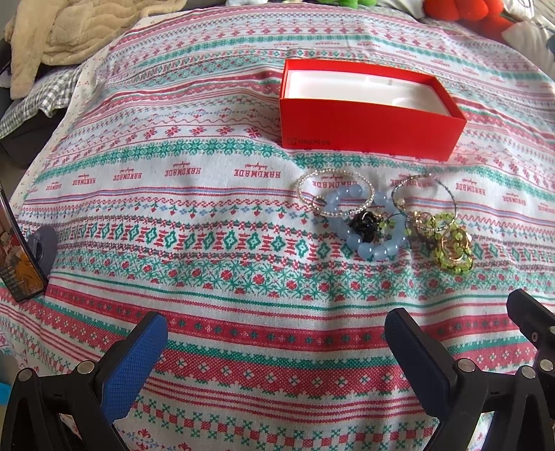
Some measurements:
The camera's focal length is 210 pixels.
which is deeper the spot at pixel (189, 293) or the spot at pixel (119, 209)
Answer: The spot at pixel (119, 209)
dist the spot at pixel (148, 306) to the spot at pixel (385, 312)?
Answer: About 165 mm
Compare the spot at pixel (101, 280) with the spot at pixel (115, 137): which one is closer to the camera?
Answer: The spot at pixel (101, 280)
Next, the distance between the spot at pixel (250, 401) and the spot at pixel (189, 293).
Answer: About 84 mm
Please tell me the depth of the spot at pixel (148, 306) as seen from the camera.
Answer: About 165 mm
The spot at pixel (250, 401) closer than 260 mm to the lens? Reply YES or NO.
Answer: YES
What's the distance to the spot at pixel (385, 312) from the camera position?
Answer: About 149 mm
